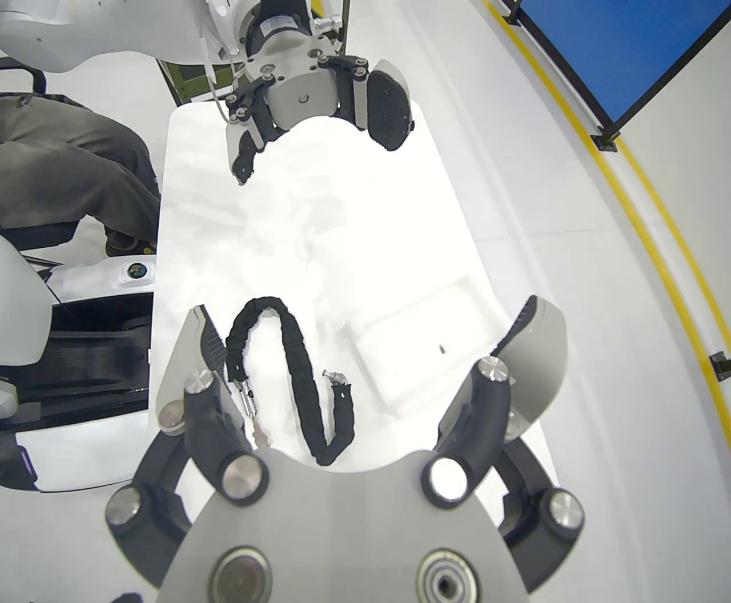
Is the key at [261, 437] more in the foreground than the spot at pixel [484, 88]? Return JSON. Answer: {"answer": true}
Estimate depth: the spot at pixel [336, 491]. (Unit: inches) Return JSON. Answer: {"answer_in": 2.2}
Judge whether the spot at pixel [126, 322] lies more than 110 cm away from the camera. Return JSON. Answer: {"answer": false}
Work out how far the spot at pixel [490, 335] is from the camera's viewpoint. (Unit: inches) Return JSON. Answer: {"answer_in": 18.4}
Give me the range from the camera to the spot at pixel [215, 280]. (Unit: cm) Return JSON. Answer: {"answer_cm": 47.0}
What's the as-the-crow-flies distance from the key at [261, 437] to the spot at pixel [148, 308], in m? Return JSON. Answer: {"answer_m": 0.601}
